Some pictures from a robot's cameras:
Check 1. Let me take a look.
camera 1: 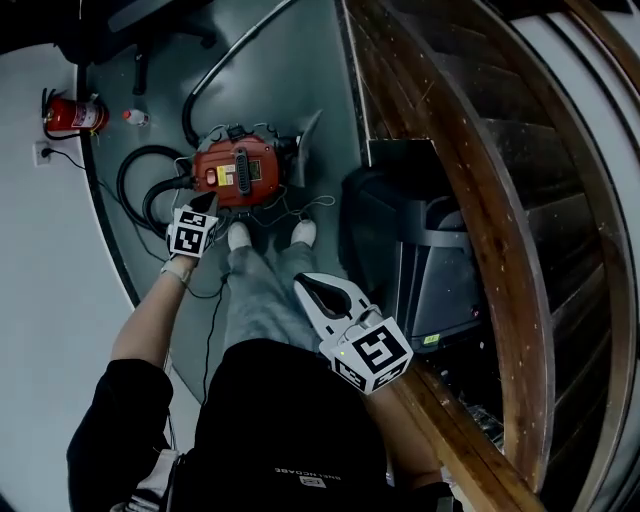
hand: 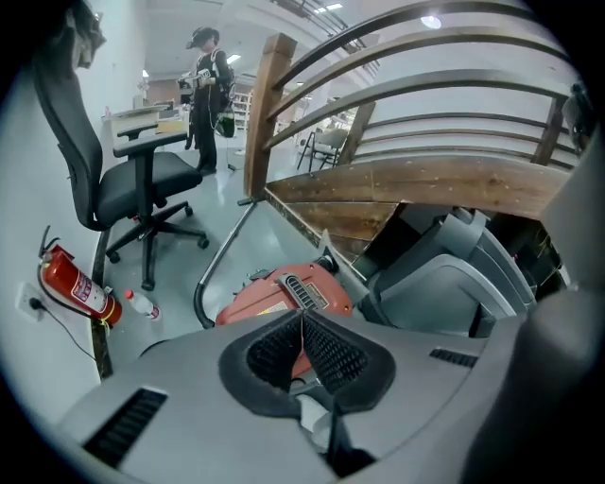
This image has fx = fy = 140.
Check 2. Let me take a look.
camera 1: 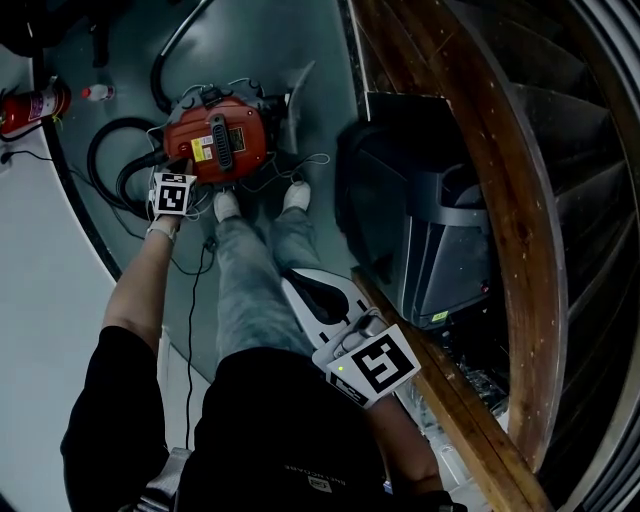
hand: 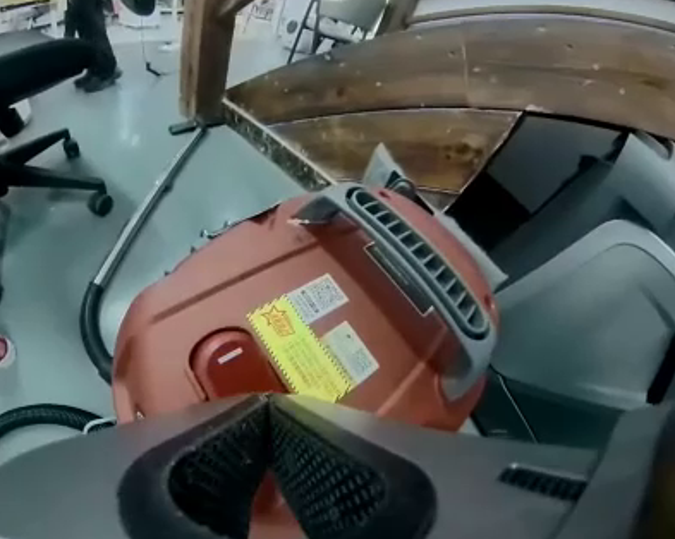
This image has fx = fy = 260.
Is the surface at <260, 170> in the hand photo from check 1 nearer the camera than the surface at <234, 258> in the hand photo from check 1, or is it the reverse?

The surface at <234, 258> in the hand photo from check 1

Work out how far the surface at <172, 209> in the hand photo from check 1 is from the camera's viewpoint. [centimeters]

About 74.7 cm

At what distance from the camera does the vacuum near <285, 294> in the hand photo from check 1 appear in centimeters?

About 27.4 cm

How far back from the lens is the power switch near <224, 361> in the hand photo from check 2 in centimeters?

About 11.2 cm

